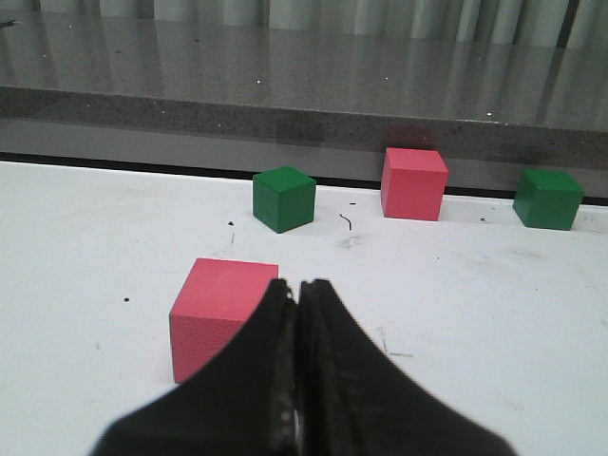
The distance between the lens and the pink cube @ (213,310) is 281 mm.
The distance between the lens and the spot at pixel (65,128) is 577 mm.
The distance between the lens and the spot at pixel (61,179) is 558 mm.
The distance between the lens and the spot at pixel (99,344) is 333 mm.
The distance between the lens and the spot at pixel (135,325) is 351 mm.
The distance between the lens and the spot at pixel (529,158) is 545 mm.
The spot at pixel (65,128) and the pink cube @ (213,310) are 412 mm apart.
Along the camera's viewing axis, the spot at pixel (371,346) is 88 mm out.
